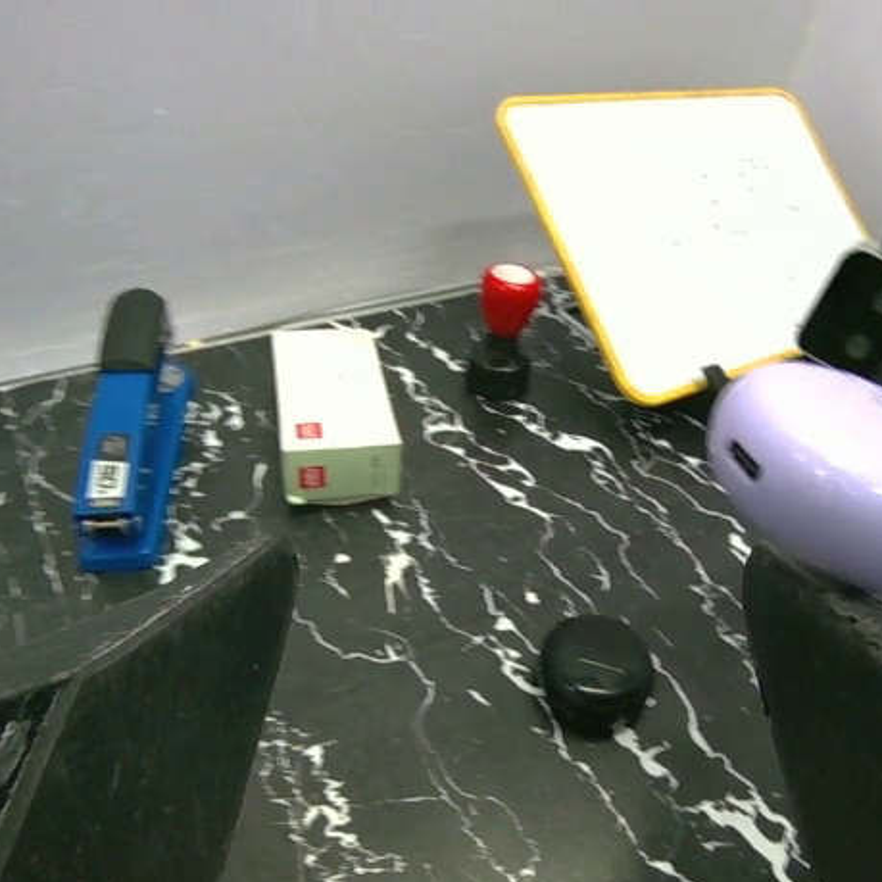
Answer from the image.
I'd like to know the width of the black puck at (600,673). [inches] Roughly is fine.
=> Approximately 2 inches.
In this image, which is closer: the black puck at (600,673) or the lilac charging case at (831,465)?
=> That would be the lilac charging case.
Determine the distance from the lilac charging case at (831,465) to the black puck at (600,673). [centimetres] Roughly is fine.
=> Around 21 centimetres, point to point.
